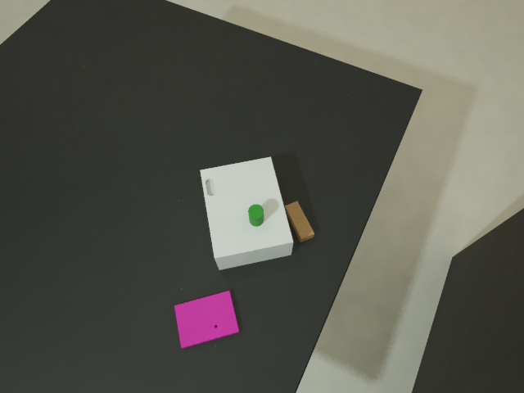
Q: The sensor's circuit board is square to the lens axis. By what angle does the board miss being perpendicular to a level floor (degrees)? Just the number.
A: 64
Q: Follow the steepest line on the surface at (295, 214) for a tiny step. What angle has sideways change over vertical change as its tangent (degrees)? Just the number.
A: 90
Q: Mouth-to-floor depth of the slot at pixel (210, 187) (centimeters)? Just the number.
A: 0.8
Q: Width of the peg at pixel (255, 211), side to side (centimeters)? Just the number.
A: 2.2
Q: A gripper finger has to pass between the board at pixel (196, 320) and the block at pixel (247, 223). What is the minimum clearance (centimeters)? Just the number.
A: 3.6
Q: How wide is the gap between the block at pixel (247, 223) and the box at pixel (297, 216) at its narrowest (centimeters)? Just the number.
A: 0.8
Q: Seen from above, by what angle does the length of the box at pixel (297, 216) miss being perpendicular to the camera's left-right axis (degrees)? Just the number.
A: 22
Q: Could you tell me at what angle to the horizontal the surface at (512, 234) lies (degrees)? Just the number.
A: 90
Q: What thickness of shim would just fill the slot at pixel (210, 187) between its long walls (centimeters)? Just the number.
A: 1.2
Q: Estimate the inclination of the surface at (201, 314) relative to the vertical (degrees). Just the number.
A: 90
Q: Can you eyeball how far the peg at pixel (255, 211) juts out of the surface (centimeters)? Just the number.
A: 3.0
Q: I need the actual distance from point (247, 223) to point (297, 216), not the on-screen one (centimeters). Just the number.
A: 9.3
